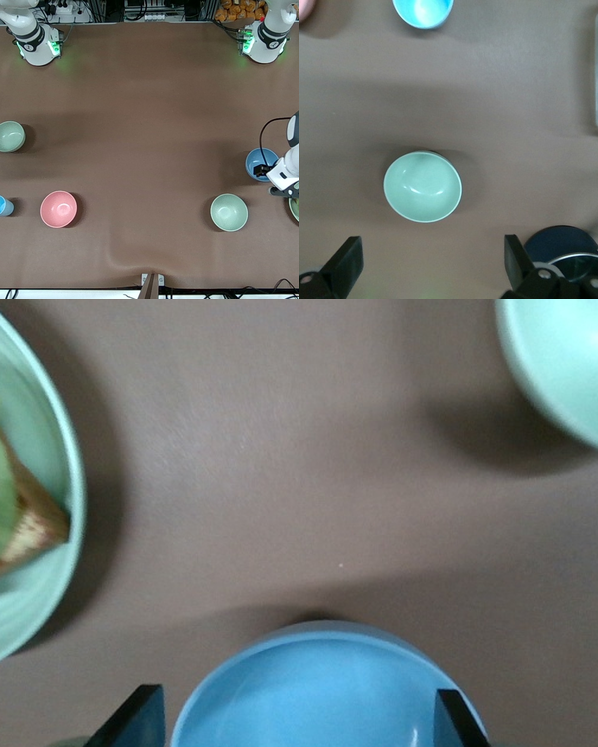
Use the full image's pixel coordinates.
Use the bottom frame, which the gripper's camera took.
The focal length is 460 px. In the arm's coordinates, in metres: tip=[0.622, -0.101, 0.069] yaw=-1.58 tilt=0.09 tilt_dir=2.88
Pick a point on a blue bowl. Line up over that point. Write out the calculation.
Blue bowl: at (323, 726)
Spot straight below the gripper: (309, 653)
Gap right in the picture ≈ 0.005 m
Gap up in the picture ≈ -0.041 m
Picture right, in the arm's axes = (cos(yaw), sin(yaw)) = (cos(-1.58), sin(-1.58)) = (-0.009, -1.000)
Picture up, in the arm's axes = (-sin(yaw), cos(yaw)) = (1.000, -0.009)
Move = gap right * picture right + gap up * picture up = 0.005 * (-0.009, -1.000) + (-0.041) * (1.000, -0.009) = (-0.041, -0.005) m
Goal = tip + move = (0.622, -0.101) + (-0.041, -0.005) = (0.581, -0.106) m
Distance to move = sqrt((-0.041)^2 + (-0.005)^2) = 0.041 m
Already lined up (within 0.02 m)? 0.041 >= 0.02, so no
